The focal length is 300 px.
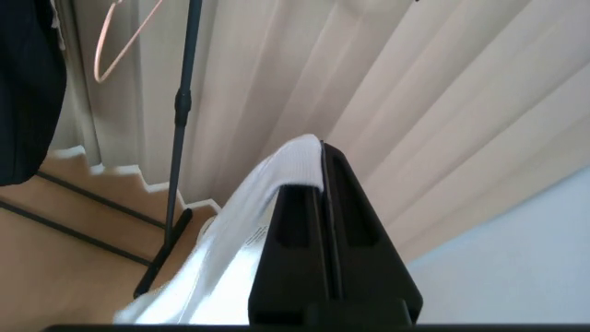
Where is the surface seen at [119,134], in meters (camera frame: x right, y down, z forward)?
(-0.674, -0.128, 1.140)

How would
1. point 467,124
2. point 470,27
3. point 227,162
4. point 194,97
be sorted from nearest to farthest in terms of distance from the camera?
point 470,27
point 467,124
point 194,97
point 227,162

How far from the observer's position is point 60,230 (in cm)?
107.7

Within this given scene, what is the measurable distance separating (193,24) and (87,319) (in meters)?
1.00

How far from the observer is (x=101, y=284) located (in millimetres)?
1024

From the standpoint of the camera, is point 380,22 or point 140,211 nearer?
point 380,22

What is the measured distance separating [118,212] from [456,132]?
1240 millimetres

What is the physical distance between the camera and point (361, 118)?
0.83m

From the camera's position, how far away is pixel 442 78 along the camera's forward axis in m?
0.69

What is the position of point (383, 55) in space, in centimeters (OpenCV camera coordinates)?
(20.9, -26.1, 69.4)

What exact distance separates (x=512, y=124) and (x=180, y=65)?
2.963 feet

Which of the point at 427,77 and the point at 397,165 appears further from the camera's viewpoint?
the point at 397,165

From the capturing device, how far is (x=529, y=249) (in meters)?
0.81

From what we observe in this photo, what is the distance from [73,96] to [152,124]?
26.5 cm

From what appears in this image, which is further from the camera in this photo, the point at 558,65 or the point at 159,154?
the point at 159,154

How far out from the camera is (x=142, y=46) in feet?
2.73

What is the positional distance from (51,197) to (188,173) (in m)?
0.52

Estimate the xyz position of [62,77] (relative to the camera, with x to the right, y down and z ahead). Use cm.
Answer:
(-53.0, -20.5, 67.0)

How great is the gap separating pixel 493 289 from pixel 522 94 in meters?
0.55

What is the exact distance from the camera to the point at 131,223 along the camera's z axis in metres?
1.18

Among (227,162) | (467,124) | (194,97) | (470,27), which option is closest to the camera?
(470,27)

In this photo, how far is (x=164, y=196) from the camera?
1.31m

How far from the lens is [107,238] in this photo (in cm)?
111.7
